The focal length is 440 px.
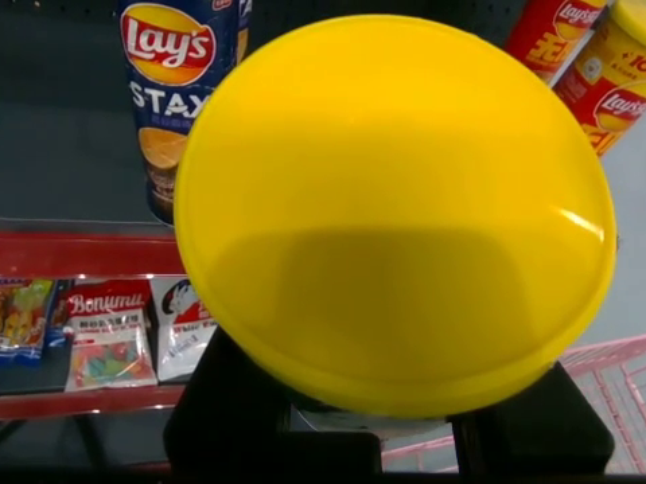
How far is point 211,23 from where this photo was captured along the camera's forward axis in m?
0.233

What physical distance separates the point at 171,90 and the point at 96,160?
0.181m

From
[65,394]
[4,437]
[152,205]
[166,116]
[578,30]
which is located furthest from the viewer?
[4,437]

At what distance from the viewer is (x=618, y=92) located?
33.6 centimetres

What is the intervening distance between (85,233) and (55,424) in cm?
84.5

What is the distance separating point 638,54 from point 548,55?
0.499ft

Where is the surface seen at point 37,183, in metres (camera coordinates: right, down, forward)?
(-0.239, -0.049, 0.373)

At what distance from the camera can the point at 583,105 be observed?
1.157 ft

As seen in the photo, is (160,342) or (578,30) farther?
(160,342)

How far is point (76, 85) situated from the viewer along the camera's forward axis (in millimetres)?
449

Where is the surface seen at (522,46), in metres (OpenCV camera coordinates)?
(0.209, -0.204, 0.461)

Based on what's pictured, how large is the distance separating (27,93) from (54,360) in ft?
1.401

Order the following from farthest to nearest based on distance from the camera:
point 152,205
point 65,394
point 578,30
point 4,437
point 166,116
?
1. point 4,437
2. point 65,394
3. point 578,30
4. point 152,205
5. point 166,116

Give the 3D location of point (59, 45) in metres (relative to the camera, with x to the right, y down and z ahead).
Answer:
(-0.282, -0.212, 0.478)

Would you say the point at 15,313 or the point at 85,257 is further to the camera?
the point at 15,313

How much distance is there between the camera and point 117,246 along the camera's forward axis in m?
0.359

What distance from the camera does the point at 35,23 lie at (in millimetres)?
490

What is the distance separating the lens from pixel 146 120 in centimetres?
27.9

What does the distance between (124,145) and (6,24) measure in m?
0.221

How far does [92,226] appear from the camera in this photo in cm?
35.8

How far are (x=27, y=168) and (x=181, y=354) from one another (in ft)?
1.354

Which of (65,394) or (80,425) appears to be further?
(80,425)

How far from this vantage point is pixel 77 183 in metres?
0.380
